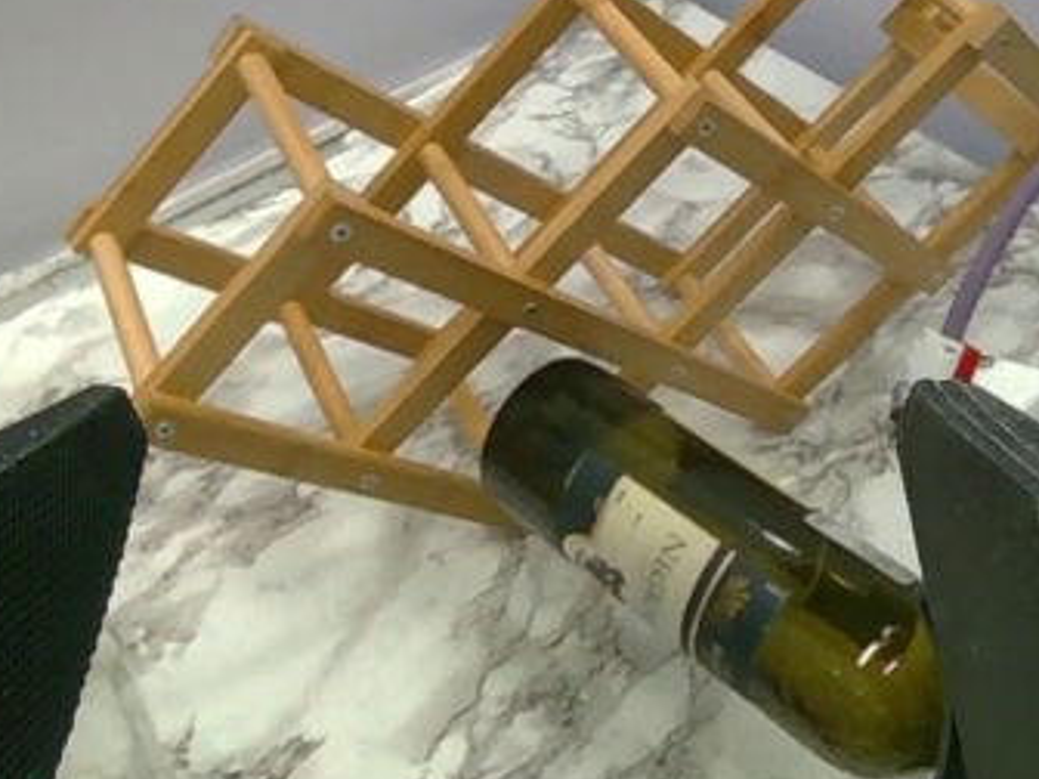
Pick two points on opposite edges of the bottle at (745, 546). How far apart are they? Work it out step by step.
Actual span ≈ 6.8 cm
Endpoints: (674, 641), (784, 496)
Apparent span = √((784 - 674)² + (641 - 496)²) = 182 px
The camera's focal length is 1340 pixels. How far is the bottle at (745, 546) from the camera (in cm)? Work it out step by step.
Depth = focal length × actual span / apparent span = 1340 × 6.8 / 182 = 50.1 cm
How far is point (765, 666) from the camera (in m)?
0.482
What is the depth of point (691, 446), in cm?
53.5
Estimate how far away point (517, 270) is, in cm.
55.1
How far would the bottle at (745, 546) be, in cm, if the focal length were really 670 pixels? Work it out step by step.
Depth = focal length × actual span / apparent span = 670 × 6.8 / 182 = 25.0 cm
